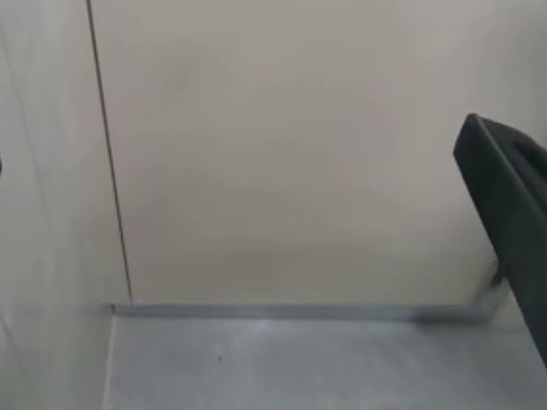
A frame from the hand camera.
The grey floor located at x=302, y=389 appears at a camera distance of 31.3 inches.
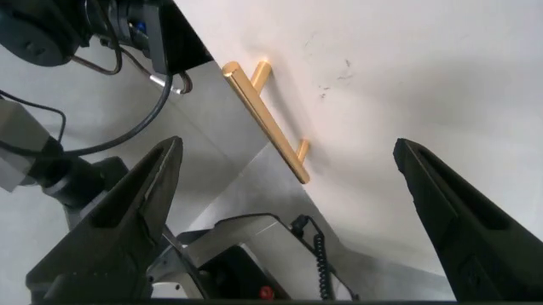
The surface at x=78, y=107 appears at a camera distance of 24.2 inches.
